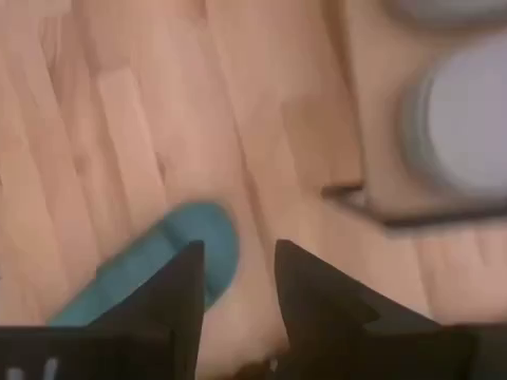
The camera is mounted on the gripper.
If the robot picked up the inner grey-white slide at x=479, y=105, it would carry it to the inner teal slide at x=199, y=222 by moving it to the left in the frame.
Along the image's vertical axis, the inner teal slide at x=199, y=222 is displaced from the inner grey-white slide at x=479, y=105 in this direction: down.
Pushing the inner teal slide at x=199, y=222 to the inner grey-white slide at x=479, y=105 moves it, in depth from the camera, closer
